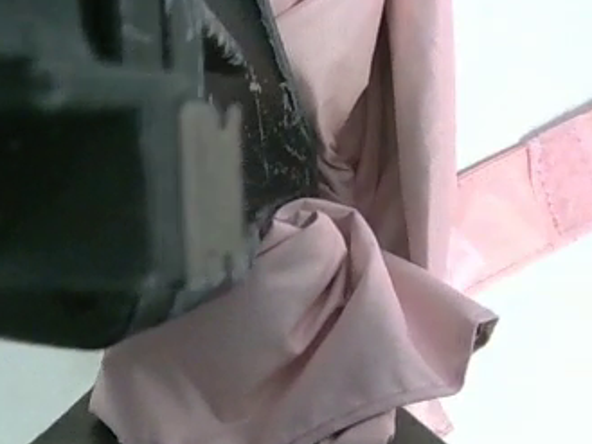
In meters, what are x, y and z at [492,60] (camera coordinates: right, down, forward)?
(0.049, -0.041, 0.183)

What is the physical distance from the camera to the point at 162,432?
3.43 inches

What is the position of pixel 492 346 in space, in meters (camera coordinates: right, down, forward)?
(0.051, 0.032, 0.184)

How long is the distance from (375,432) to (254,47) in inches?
2.36

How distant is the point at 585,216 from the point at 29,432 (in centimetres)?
15.1

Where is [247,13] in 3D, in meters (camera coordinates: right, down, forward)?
(-0.007, -0.030, 0.104)

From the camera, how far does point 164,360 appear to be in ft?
0.318

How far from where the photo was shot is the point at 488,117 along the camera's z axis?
0.600 feet

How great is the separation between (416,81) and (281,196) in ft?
0.145

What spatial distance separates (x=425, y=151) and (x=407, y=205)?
12mm

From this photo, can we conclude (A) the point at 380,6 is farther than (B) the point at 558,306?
No

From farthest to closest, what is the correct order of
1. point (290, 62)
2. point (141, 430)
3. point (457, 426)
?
point (457, 426)
point (290, 62)
point (141, 430)

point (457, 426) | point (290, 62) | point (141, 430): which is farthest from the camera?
point (457, 426)

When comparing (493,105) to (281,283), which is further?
(493,105)

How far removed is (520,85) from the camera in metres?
0.186

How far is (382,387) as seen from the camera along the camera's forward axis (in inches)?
3.74

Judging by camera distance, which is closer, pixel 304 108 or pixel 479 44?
pixel 304 108

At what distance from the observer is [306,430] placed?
89mm

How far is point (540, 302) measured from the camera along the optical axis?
0.623ft

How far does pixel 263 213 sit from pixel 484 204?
3.48 inches

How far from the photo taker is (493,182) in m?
0.183

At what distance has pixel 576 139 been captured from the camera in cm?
19.3
